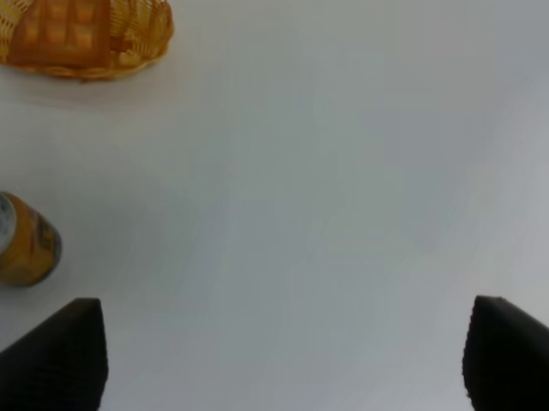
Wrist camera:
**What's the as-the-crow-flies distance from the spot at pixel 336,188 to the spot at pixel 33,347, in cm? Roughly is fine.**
41

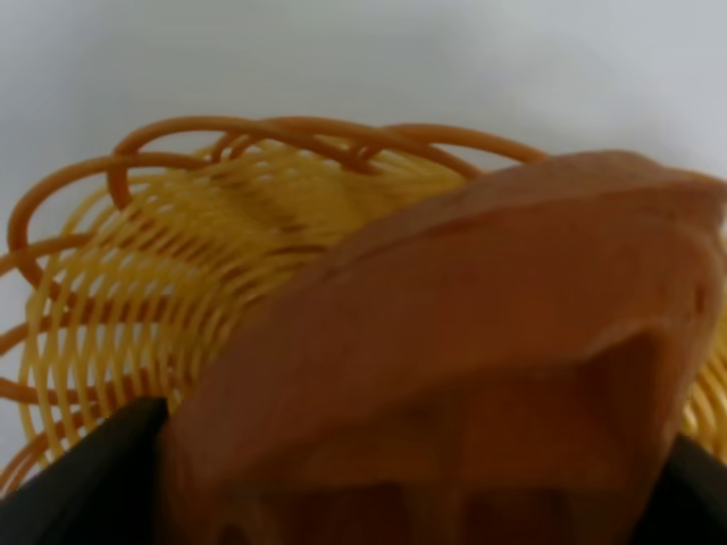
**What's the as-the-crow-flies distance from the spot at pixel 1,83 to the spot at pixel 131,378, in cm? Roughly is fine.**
9

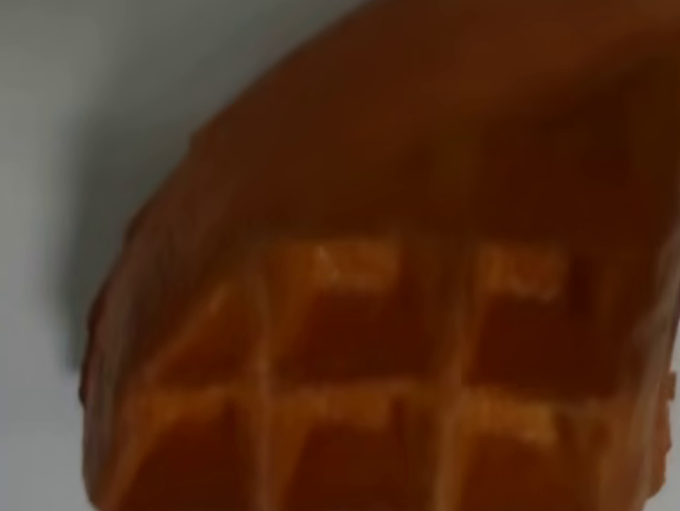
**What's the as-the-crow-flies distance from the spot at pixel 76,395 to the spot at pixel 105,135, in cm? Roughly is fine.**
5

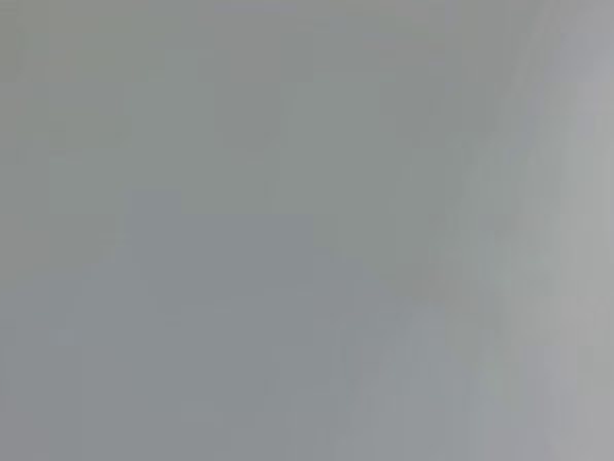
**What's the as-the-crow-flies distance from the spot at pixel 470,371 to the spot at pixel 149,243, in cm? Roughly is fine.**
13

